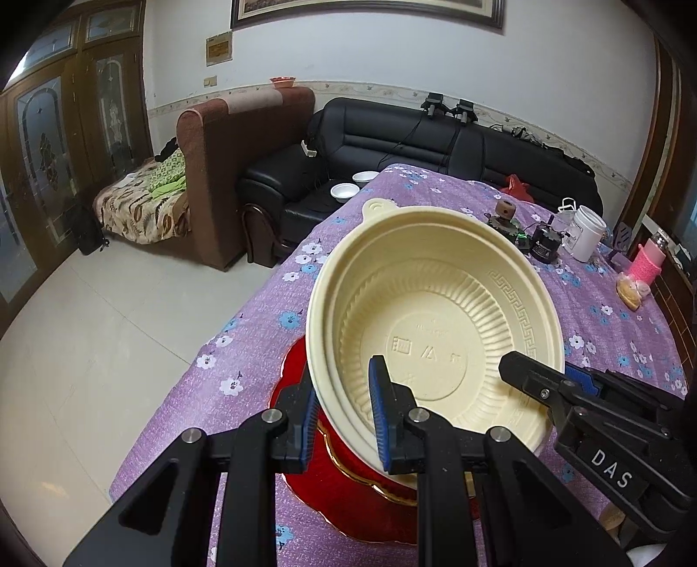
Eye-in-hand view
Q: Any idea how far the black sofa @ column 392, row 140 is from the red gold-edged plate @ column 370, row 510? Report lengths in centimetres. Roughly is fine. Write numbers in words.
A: one hundred fifty-four centimetres
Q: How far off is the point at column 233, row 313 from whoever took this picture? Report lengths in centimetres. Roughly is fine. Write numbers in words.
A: one hundred twenty-three centimetres
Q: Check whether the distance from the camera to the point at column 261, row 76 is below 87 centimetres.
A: nope
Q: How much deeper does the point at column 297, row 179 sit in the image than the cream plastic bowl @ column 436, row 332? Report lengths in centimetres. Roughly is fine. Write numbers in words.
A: one hundred seven centimetres
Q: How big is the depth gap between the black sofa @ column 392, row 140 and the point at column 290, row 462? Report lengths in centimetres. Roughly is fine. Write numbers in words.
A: one hundred twenty-three centimetres
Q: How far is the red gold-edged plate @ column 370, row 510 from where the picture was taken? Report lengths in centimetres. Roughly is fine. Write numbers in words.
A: fourteen centimetres
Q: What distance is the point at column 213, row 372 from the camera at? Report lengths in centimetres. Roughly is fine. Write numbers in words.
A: twenty-two centimetres
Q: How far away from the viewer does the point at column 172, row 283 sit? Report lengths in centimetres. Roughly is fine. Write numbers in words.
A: one hundred thirty-three centimetres
